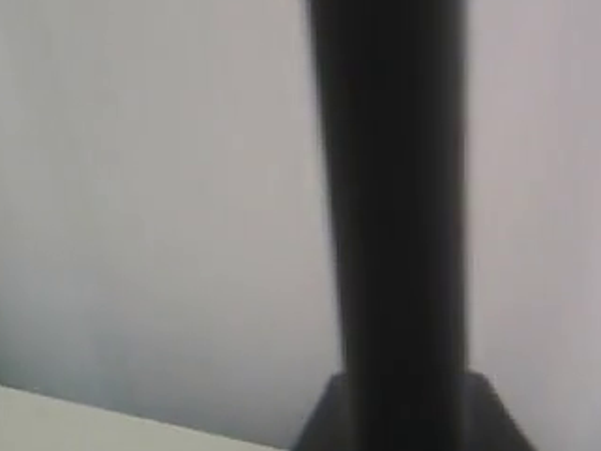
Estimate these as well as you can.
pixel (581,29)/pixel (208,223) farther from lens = pixel (208,223)
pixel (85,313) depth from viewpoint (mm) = 1052
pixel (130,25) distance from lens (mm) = 851
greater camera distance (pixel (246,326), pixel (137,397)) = pixel (137,397)
